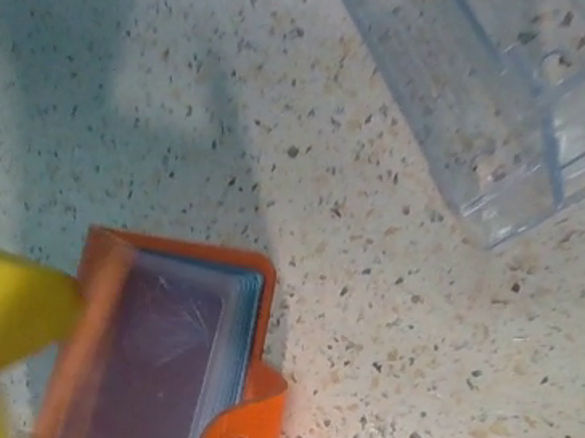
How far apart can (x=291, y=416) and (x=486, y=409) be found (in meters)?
0.055

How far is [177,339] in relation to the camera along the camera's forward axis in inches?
6.99

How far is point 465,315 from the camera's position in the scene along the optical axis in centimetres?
14.6

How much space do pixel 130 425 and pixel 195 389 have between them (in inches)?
0.98

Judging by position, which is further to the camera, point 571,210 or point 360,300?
point 360,300

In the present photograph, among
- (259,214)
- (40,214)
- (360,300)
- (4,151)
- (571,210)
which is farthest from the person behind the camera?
(4,151)

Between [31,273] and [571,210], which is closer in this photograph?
[571,210]

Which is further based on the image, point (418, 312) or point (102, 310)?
point (102, 310)

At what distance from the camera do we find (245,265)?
7.30 inches

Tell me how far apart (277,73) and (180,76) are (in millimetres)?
40

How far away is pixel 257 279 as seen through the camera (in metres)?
0.180

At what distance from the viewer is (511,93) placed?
151 millimetres

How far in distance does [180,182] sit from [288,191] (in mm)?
43

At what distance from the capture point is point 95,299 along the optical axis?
0.191 m

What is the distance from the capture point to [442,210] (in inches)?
6.11

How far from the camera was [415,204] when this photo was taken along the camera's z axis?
0.525 ft

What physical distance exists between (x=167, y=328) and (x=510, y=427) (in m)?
0.097

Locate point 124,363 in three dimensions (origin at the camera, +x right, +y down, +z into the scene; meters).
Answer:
(-0.048, 0.042, 0.185)

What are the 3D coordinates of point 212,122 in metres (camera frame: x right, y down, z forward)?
(-0.024, -0.030, 0.207)

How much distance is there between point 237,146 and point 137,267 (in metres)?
0.047

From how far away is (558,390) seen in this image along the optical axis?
0.428 ft

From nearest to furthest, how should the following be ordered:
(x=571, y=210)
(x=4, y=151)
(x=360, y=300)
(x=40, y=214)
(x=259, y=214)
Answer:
(x=571, y=210) < (x=360, y=300) < (x=259, y=214) < (x=40, y=214) < (x=4, y=151)

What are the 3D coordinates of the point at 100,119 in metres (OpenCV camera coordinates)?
(-0.068, -0.035, 0.240)
